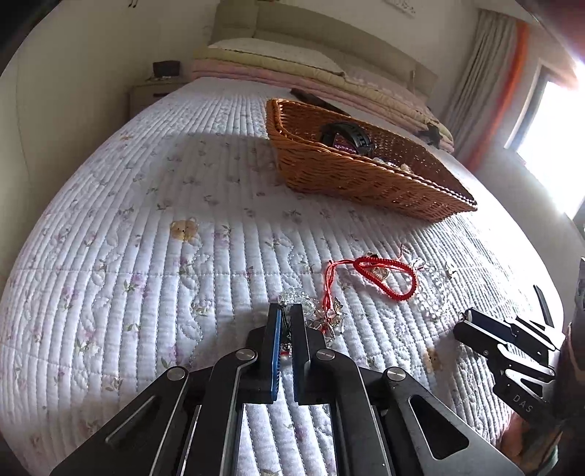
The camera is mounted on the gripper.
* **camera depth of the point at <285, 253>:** 161 mm
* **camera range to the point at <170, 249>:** 138 mm
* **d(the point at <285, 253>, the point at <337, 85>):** 1149 mm
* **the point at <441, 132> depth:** 1106 mm
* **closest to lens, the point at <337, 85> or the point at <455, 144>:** the point at <337, 85>
